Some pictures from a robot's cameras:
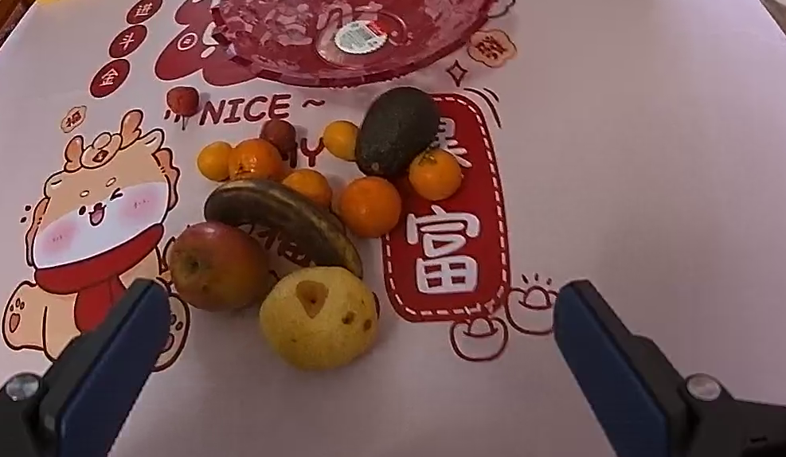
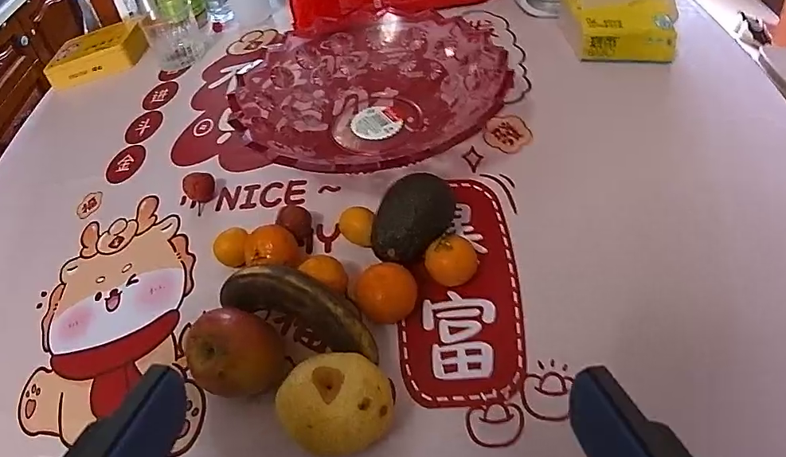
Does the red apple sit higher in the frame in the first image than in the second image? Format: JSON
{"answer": "yes"}
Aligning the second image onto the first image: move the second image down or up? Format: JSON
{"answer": "up"}
